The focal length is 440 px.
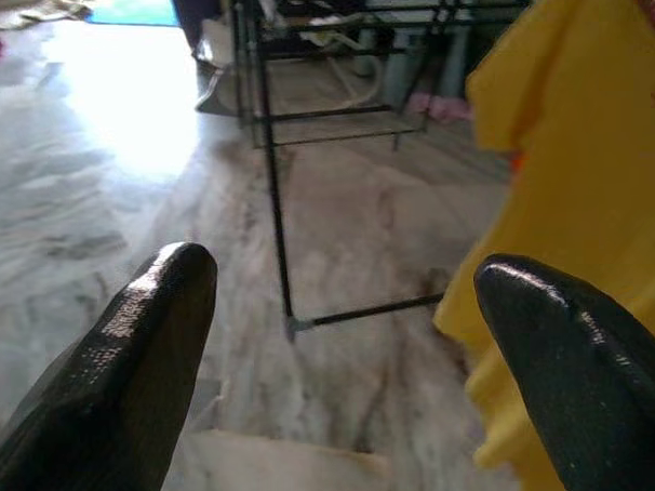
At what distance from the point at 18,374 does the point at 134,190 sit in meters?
0.537

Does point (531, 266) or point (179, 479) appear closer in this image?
point (531, 266)

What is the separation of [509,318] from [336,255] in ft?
3.230

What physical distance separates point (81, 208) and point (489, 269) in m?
1.247

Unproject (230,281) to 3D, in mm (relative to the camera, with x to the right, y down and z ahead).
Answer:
(-216, 83, 1006)

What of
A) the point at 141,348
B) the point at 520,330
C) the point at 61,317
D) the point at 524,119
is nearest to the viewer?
the point at 141,348

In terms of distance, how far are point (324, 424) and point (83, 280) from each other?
618 mm

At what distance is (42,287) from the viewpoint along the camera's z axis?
0.971 meters

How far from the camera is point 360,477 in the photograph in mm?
755

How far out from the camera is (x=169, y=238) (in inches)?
42.87

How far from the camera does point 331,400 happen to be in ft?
2.745

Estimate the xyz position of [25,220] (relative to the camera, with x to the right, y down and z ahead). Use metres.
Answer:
(-0.752, -0.063, 1.108)

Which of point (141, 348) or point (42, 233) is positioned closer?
point (141, 348)

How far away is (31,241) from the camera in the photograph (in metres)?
1.058

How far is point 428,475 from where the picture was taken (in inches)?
30.03

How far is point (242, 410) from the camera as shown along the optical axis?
2.681 ft

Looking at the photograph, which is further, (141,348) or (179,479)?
(179,479)

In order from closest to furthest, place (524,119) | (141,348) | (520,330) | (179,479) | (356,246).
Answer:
1. (141,348)
2. (520,330)
3. (524,119)
4. (179,479)
5. (356,246)

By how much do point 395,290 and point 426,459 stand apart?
0.361m

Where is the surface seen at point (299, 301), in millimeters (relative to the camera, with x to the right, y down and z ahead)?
(-58, 124, 982)

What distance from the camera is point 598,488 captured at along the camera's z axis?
66mm

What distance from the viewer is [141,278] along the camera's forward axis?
81 millimetres

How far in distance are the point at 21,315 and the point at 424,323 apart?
0.847 metres
